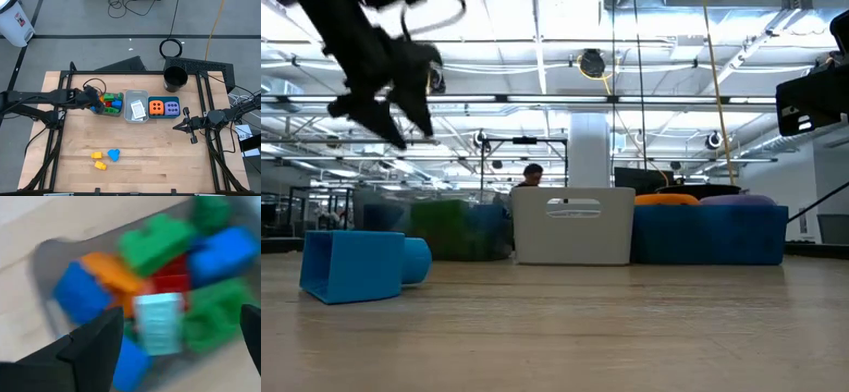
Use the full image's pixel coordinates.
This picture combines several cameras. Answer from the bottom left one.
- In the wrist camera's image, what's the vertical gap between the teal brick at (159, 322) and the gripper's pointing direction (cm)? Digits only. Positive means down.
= +4.6
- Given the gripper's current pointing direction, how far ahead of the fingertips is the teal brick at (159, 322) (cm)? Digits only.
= 6.5
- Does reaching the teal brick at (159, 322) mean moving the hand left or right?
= left
